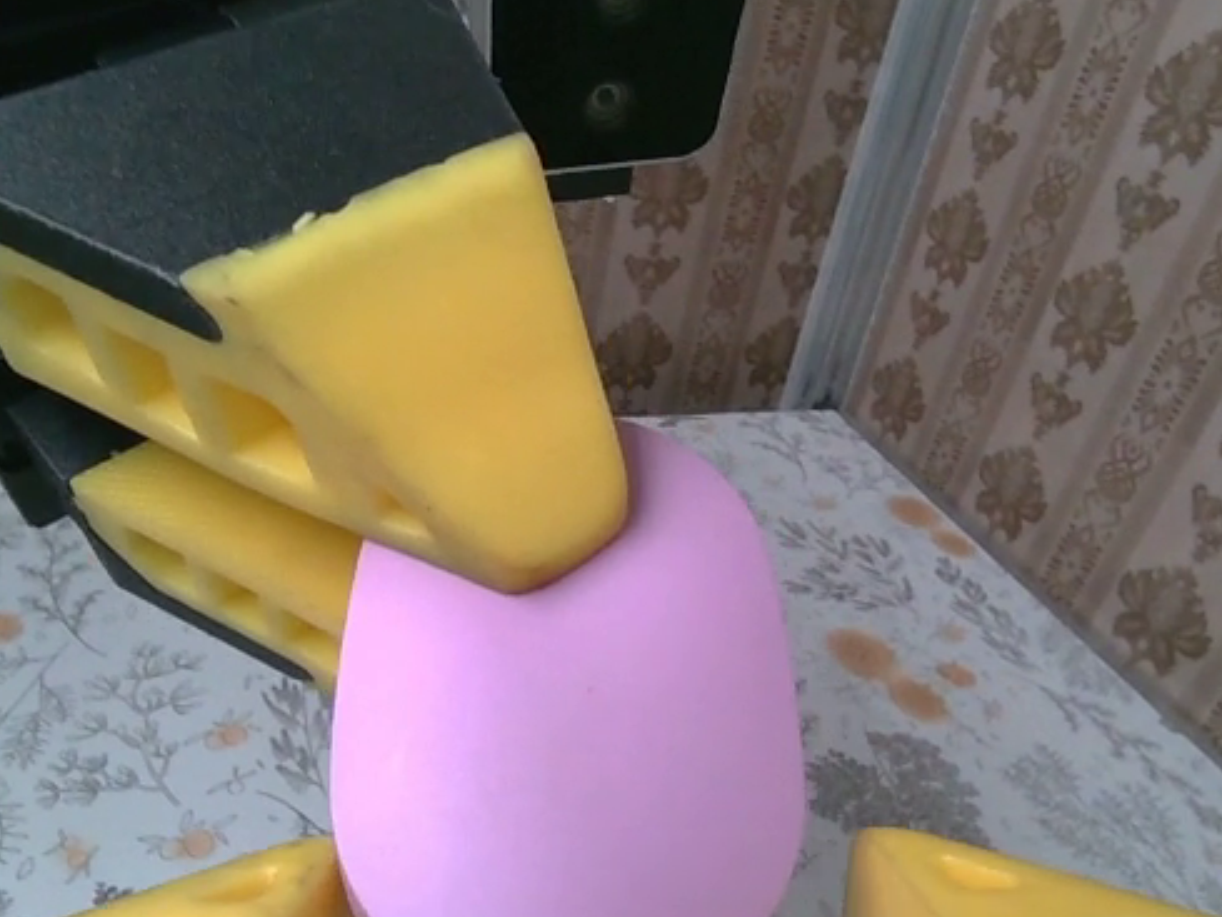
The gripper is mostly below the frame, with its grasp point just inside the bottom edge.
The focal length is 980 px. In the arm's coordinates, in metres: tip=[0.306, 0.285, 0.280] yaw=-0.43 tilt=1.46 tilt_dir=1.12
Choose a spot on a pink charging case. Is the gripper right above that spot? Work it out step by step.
Pink charging case: at (568, 760)
Spot straight below the gripper: (606, 880)
Error right in the image ≈ -0.007 m
Error up in the image ≈ -0.003 m
Image right, in the arm's axes = (cos(yaw), sin(yaw)) = (cos(-0.43), sin(-0.43)) = (0.909, -0.417)
Image up, in the arm's axes = (-sin(yaw), cos(yaw)) = (0.417, 0.909)
Move = error right × image right + error up × image up = -0.007 × (0.909, -0.417) + (-0.003) × (0.417, 0.909) = (-0.008, 0.000) m
Target = tip + move = (0.306, 0.285) + (-0.008, 0.000) = (0.298, 0.285) m
Distance to move = √((-0.008)² + 0.000²) = 0.008 m
Lined up (within 0.02 m)? 0.008 < 0.02, so yes
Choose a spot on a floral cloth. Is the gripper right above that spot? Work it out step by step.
Floral cloth: at (23, 748)
Spot straight below the gripper: (606, 880)
Error right in the image ≈ -0.198 m
Error up in the image ≈ 0.238 m
Image right, in the arm's axes = (cos(yaw), sin(yaw)) = (cos(-0.43), sin(-0.43)) = (0.909, -0.417)
Image up, in the arm's axes = (-sin(yaw), cos(yaw)) = (0.417, 0.909)
Move = error right × image right + error up × image up = -0.198 × (0.909, -0.417) + 0.238 × (0.417, 0.909) = (-0.081, 0.299) m
Target = tip + move = (0.306, 0.285) + (-0.081, 0.299) = (0.225, 0.584) m
Distance to move = √((-0.081)² + 0.299²) = 0.310 m
Lined up (within 0.02 m)? 0.310 ≥ 0.02, so no
